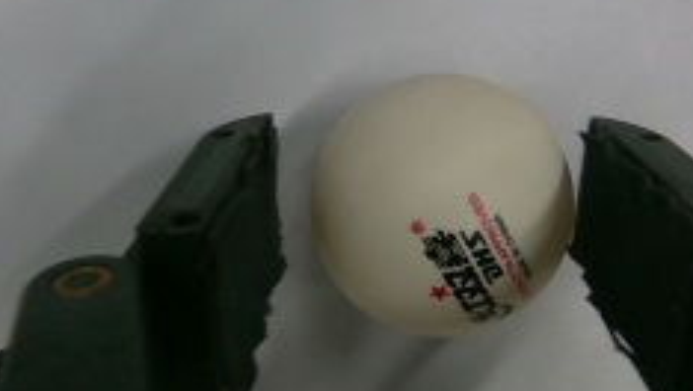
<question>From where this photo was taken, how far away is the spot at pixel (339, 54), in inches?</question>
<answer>4.7</answer>
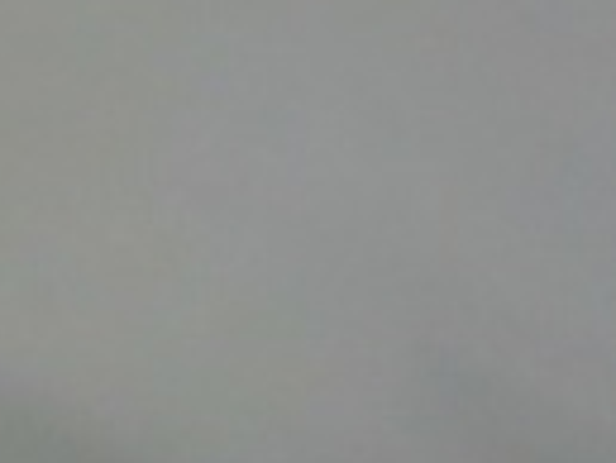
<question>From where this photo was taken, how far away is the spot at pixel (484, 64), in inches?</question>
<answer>10.4</answer>
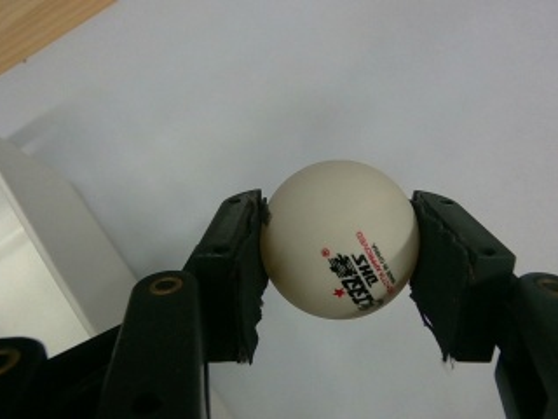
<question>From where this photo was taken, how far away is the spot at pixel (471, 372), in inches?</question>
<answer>8.4</answer>
